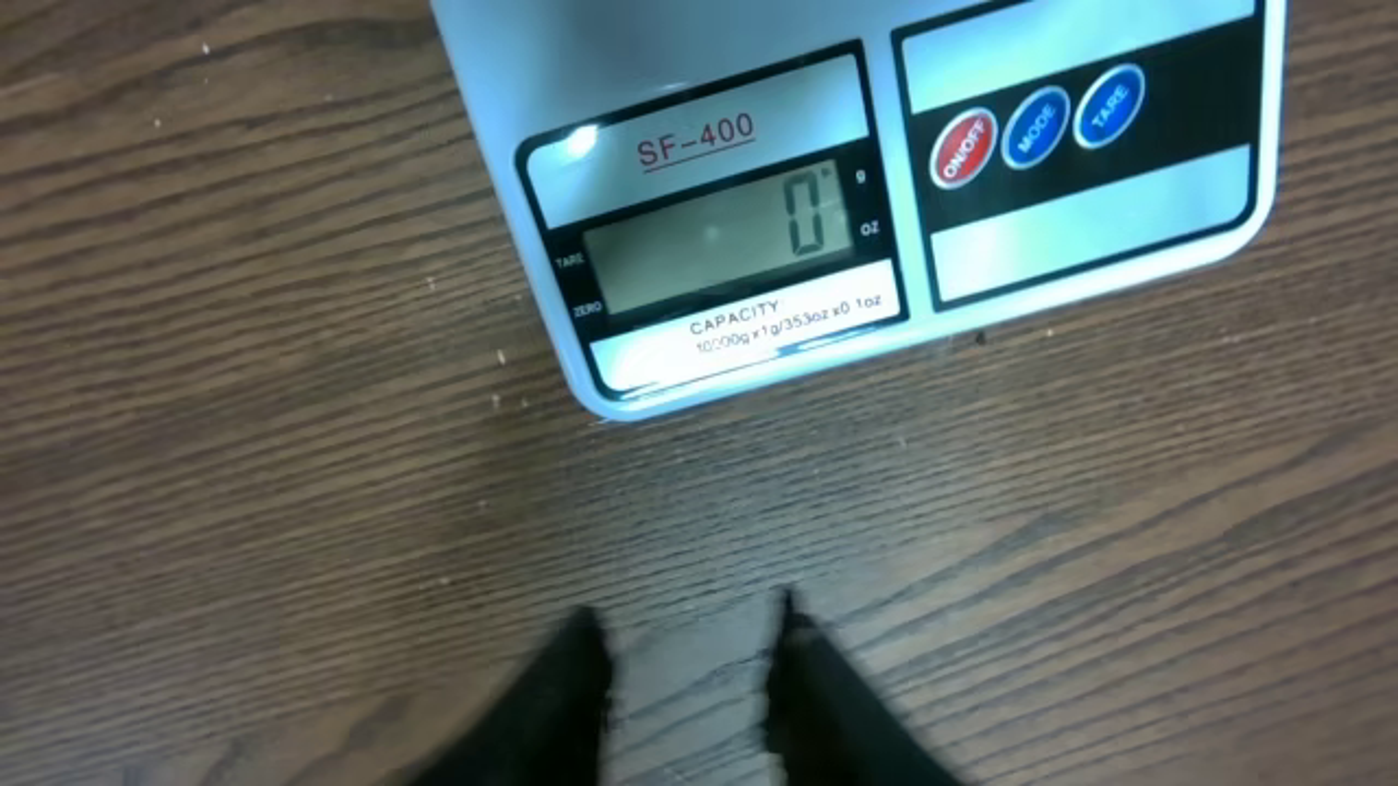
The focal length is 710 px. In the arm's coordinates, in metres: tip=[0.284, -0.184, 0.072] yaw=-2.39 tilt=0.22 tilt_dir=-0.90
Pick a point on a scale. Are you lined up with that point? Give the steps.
Scale: pixel (818, 182)
Where the gripper would land: (693, 453)
Error right in the picture ~ 0.024 m
Error up in the picture ~ 0.062 m
Picture right, in the arm's axes = (cos(yaw), sin(yaw)) = (cos(-2.39), sin(-2.39)) = (-0.731, -0.683)
Picture up, in the arm's axes = (-sin(yaw), cos(yaw)) = (0.683, -0.731)
Move = error right * picture right + error up * picture up = 0.024 * (-0.731, -0.683) + 0.062 * (0.683, -0.731) = (0.025, -0.062) m
Goal = tip + move = (0.284, -0.184) + (0.025, -0.062) = (0.309, -0.246) m
Length of the move = sqrt(0.025**2 + (-0.062)**2) = 0.067 m
Lined up (within 0.02 m)? 0.067 >= 0.02, so no
